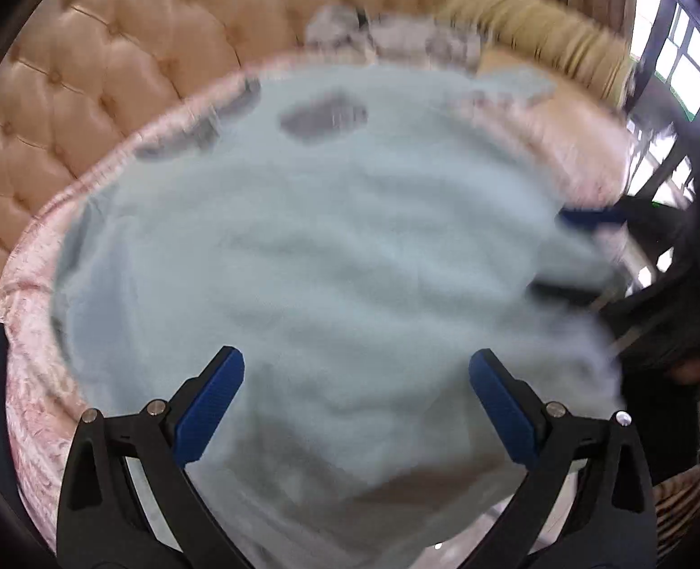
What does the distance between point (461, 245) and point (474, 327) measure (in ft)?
0.163

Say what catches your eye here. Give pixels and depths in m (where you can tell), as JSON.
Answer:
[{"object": "tufted peach leather backrest", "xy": [105, 81]}, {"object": "fluffy pale-blue long-sleeved sweater", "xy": [335, 262], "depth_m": 0.158}]

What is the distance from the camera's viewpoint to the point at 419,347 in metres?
0.137

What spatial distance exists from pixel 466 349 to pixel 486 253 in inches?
2.35

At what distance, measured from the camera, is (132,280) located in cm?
16.4

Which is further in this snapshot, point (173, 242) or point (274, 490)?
point (173, 242)

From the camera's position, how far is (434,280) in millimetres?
148

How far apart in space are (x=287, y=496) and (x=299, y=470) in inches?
0.70

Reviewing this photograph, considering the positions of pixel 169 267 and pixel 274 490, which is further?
pixel 169 267

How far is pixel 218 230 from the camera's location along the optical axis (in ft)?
0.573

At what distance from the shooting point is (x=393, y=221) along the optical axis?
16.5 cm

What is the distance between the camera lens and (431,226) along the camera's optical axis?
0.531ft

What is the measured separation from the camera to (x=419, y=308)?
0.144 meters

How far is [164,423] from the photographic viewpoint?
60 millimetres

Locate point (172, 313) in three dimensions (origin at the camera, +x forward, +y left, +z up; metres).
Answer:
(0.154, 0.116, -0.019)

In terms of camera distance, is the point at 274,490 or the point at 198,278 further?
the point at 198,278

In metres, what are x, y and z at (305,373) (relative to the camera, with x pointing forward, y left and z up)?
(0.137, 0.023, -0.046)

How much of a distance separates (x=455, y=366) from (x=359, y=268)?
7.5 cm
